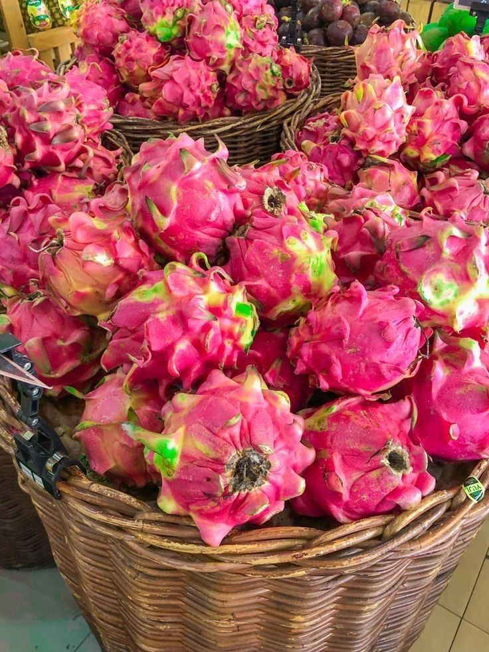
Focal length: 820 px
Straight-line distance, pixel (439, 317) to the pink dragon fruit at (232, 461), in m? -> 0.170
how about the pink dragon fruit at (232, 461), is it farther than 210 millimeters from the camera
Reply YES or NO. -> YES
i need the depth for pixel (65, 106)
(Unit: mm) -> 670
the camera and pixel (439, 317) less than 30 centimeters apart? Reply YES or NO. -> NO
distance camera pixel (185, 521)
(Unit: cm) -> 48.9
